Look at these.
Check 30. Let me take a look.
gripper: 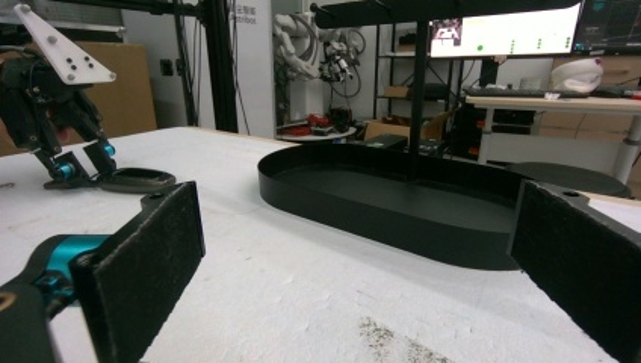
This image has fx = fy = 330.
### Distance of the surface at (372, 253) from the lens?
9.4 in

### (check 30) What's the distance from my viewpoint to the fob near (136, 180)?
14.3 in

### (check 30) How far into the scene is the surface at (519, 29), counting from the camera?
59.0 in

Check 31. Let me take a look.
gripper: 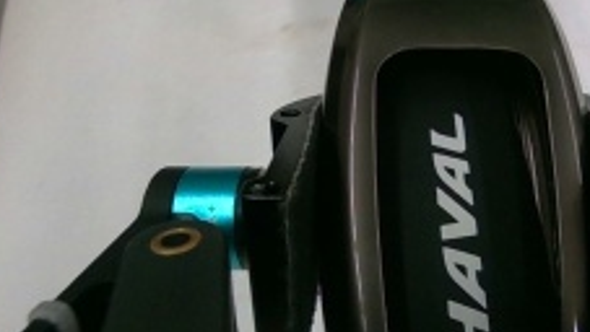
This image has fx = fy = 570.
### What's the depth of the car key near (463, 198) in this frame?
3.4 in

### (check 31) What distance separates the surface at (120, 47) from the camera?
11.2 in

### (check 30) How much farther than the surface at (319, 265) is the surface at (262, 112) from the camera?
97.9 in

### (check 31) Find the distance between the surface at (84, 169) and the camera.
10.2 in

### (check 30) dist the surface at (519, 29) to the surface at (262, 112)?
72.9 in

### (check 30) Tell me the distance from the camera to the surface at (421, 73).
13.4 in

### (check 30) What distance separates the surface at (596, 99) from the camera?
50.5 in

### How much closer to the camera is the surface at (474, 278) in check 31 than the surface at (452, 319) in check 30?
3.6 in

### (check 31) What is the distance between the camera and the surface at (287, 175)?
3.1 in

